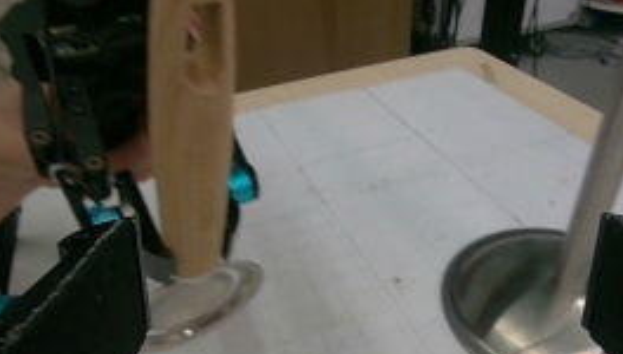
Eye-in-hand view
### Depth-wise, how much farther is pixel (x=392, y=114) than pixel (x=600, y=300)?
46.5cm

### Camera-to-pixel (x=60, y=166) range?
19.2cm

### From this vantage point, how far off is pixel (x=64, y=36)?
21.2cm

### Estimate depth: pixel (x=525, y=258).
34.8cm

